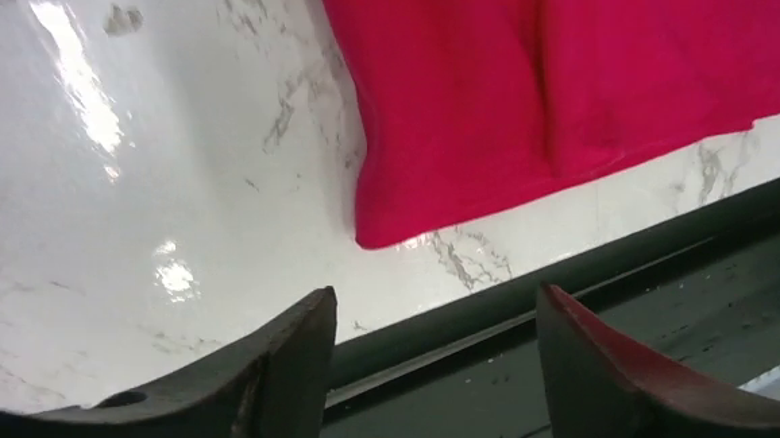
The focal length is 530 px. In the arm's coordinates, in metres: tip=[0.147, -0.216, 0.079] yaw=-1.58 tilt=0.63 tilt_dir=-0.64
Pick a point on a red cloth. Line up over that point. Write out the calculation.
Red cloth: pixel (535, 50)
Going straight down, the gripper lands at: (373, 230)
Offset right in the picture: about 0.066 m
Offset up in the picture: about 0.063 m
Picture right, in the arm's axes = (cos(yaw), sin(yaw)) = (cos(-1.58), sin(-1.58)) = (-0.009, -1.000)
Picture up, in the arm's axes = (-sin(yaw), cos(yaw)) = (1.000, -0.009)
Move = offset right * picture right + offset up * picture up = 0.066 * (-0.009, -1.000) + 0.063 * (1.000, -0.009) = (0.062, -0.067) m
New position = tip + move = (0.147, -0.216) + (0.062, -0.067) = (0.209, -0.283) m
Length of the move = sqrt(0.062^2 + (-0.067)^2) = 0.091 m
Lined up already (within 0.02 m)? 0.091 >= 0.02, so no
